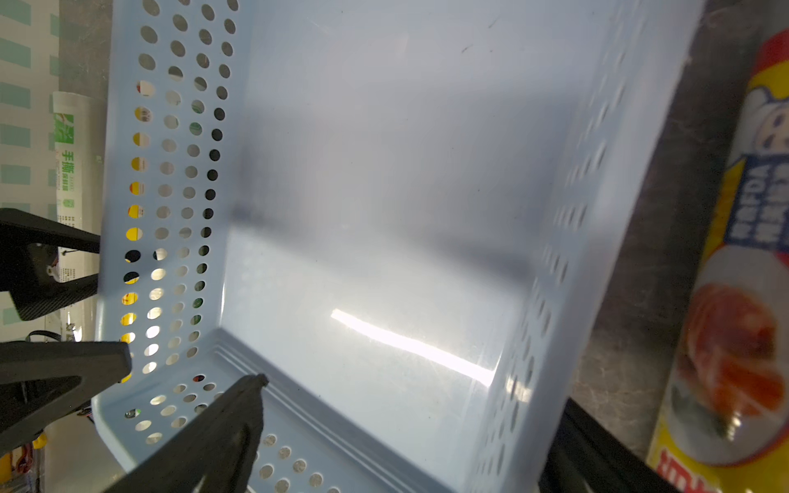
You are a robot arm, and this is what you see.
Straight-line range from the fingertips to the light blue basket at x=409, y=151: 4.8 inches.
